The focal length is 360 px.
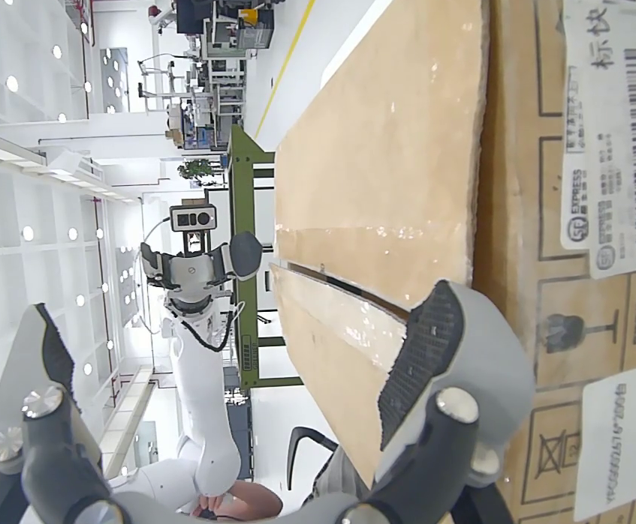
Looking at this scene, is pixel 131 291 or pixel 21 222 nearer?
pixel 21 222

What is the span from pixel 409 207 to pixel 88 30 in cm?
824.5

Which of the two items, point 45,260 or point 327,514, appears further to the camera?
point 45,260

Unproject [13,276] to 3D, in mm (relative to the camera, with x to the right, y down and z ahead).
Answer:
(-4361, 174, 4327)

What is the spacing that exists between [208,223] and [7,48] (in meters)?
6.269

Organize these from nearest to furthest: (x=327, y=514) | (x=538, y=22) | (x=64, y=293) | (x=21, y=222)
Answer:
(x=327, y=514) → (x=538, y=22) → (x=21, y=222) → (x=64, y=293)

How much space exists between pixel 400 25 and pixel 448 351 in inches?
4.56

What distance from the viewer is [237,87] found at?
220.61 inches

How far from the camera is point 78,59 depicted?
578.2cm

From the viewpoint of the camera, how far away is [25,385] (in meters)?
0.075

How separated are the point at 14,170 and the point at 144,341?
3.584 metres

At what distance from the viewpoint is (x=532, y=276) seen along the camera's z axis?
0.338 feet

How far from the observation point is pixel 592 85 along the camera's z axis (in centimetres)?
10.0

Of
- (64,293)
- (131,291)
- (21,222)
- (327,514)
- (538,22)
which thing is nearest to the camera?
(327,514)

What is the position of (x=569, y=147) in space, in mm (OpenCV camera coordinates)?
(63, -29, 102)

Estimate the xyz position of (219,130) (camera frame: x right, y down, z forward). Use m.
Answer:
(-1.730, -2.287, 6.068)

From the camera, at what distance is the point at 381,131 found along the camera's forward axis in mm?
140

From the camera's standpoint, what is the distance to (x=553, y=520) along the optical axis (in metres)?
0.116

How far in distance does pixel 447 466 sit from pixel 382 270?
83mm

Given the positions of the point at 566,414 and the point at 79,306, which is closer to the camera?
the point at 566,414

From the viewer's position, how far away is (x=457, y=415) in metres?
0.074

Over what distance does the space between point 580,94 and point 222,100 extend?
6.378 meters

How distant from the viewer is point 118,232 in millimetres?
6336
